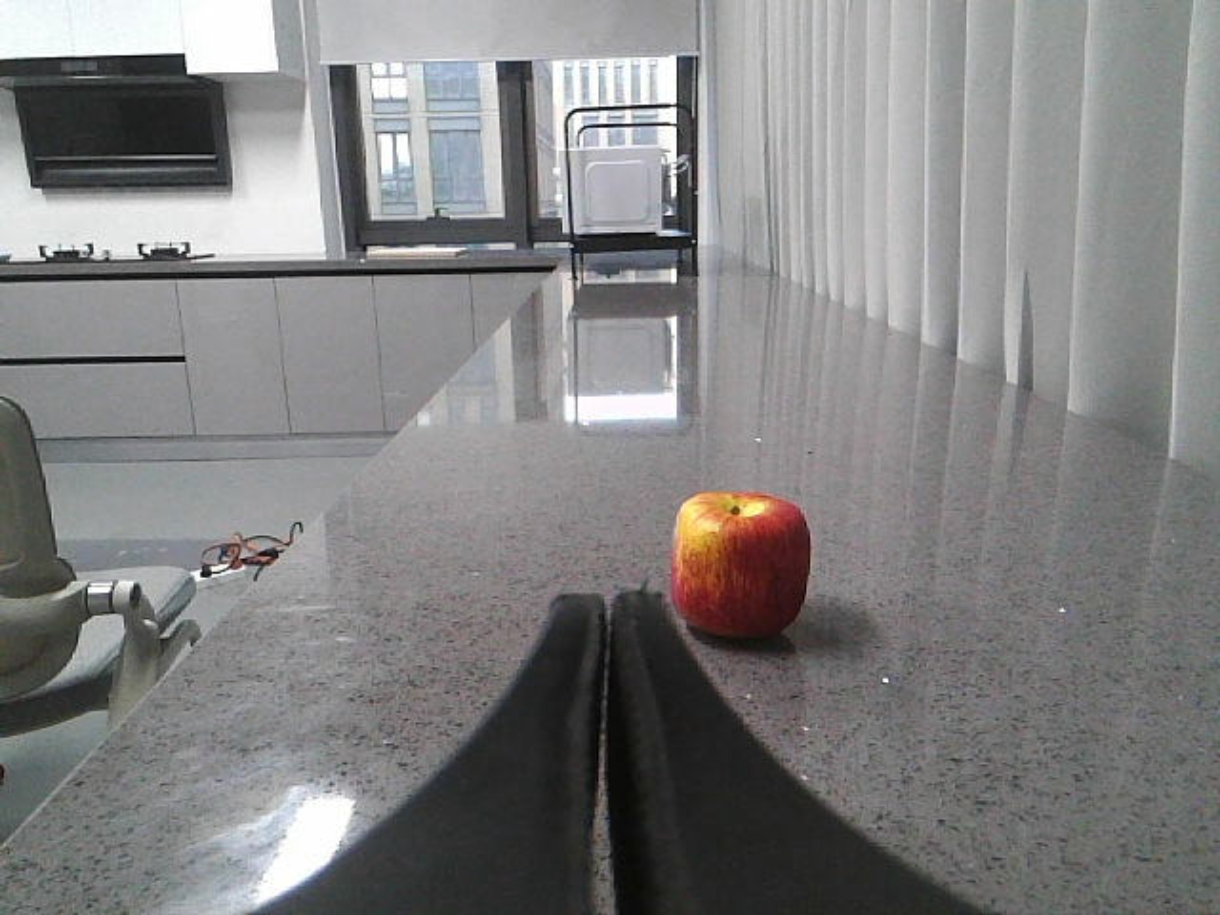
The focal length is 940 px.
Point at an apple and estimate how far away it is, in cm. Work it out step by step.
Pixel: (738, 563)
Endpoints: (741, 492), (741, 637)
Apparent size = 637 − 492 = 145 px
True size ≈ 7.3 cm
Distance from the camera = focal length × true size ÷ apparent size = 940 × 7.3 ÷ 145 = 47.3 cm
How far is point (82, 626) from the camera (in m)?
1.361
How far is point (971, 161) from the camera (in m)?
1.145
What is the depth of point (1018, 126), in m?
1.007
